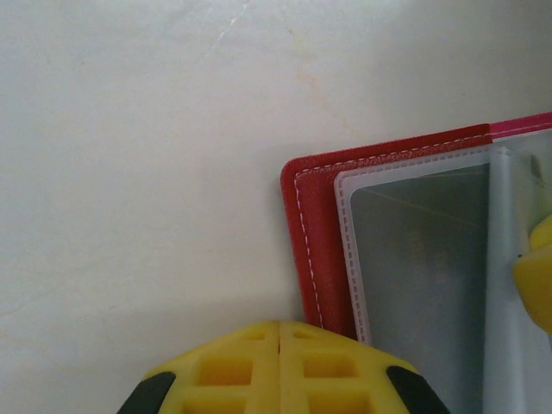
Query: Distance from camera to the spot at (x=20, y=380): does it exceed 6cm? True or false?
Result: true
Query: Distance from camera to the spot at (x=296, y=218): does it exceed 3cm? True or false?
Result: true
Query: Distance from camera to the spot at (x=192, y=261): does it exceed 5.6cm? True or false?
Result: true
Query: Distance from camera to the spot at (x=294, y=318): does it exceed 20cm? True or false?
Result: false
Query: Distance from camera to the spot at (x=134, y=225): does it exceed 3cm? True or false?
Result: true
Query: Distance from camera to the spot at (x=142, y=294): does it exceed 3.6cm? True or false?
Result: true
